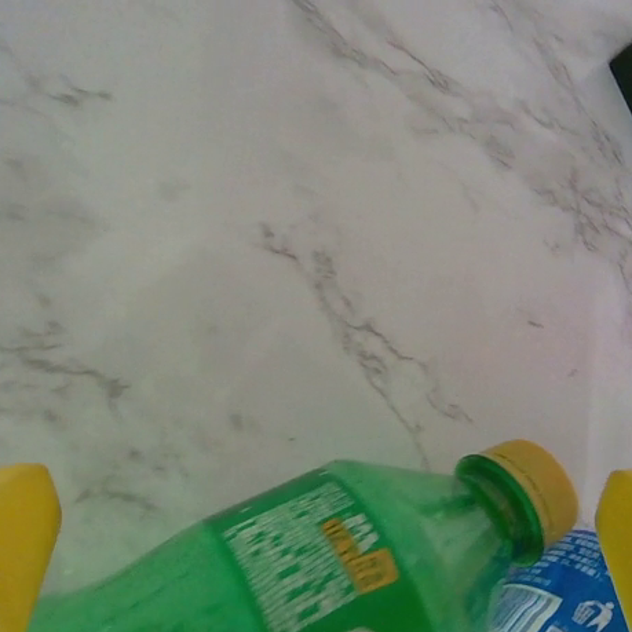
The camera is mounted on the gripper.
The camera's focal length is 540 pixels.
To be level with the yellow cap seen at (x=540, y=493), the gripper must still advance 3.3 centimetres.
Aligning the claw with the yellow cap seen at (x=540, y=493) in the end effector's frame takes 5.5 centimetres to the right and 3.4 centimetres down.
